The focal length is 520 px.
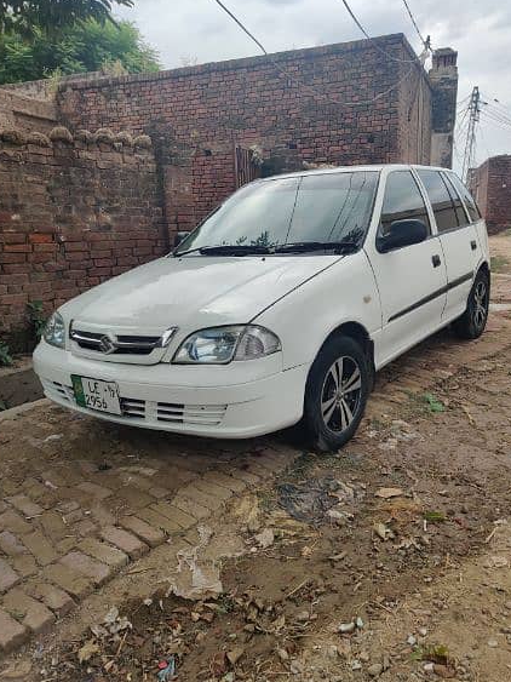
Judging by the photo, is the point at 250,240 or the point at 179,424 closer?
the point at 179,424

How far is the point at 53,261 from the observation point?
504cm

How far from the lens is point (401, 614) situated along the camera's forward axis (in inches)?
75.9

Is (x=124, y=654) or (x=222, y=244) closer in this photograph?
(x=124, y=654)

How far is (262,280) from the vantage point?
294cm

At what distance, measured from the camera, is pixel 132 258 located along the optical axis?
581 cm

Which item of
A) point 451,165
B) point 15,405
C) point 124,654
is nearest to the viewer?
point 124,654

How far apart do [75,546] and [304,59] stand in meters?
9.40

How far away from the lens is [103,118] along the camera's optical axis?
431 inches

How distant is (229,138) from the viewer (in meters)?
10.2

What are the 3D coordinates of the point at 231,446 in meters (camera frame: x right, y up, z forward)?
(-0.14, -0.65, 3.20)

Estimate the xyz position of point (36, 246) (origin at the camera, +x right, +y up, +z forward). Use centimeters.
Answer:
(-205, 88, 489)

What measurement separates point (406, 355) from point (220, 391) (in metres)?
2.96

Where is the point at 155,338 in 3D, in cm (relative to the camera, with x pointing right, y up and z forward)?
(-52, 1, 273)

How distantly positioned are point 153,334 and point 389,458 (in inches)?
61.4

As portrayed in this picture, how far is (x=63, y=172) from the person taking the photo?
5050 millimetres

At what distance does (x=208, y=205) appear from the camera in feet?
22.7

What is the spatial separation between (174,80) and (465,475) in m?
9.83

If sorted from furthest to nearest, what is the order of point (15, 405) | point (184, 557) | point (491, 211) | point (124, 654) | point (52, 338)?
point (491, 211) → point (15, 405) → point (52, 338) → point (184, 557) → point (124, 654)

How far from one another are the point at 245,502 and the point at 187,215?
168 inches

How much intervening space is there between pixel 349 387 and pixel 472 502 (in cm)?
94

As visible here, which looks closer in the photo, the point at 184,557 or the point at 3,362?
the point at 184,557

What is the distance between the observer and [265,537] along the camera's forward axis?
242 cm
